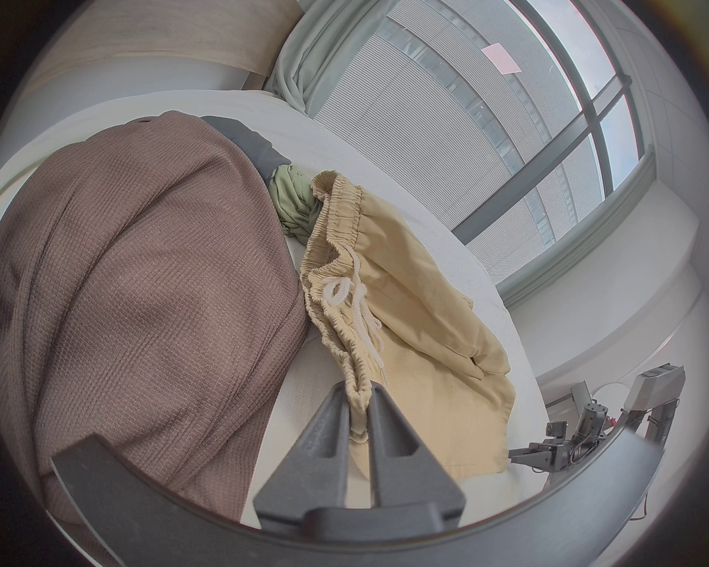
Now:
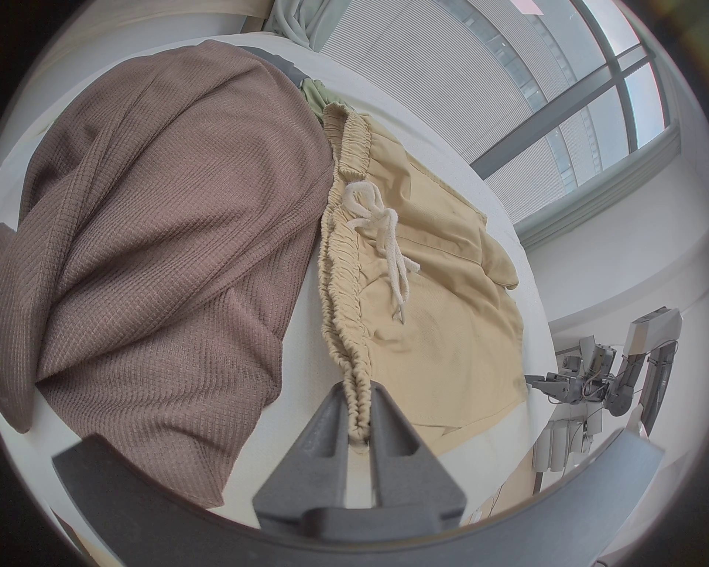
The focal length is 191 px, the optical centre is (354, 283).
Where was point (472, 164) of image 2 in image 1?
[454, 230]
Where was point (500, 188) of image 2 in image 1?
[482, 251]
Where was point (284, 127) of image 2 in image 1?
[232, 261]
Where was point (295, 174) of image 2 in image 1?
[239, 347]
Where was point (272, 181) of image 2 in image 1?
[208, 367]
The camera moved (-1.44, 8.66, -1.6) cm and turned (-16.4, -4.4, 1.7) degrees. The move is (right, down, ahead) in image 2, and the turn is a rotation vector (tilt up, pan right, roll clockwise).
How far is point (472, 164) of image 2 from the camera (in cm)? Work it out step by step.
Same point in image 1: (454, 230)
Lens distortion: too large to triangulate
Depth ≈ 115.2 cm
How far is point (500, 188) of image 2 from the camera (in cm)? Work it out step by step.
Same point in image 1: (482, 251)
Lens distortion: too large to triangulate
Depth ≈ 119.5 cm
